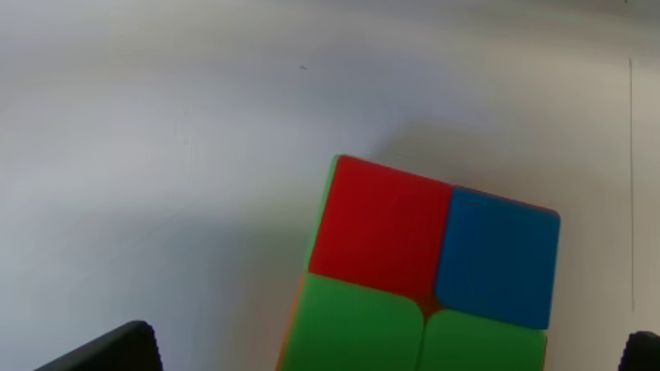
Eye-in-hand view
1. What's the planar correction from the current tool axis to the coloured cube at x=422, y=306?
0.6 cm right; 0.5 cm up
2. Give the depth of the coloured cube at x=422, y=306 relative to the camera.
About 9.9 cm
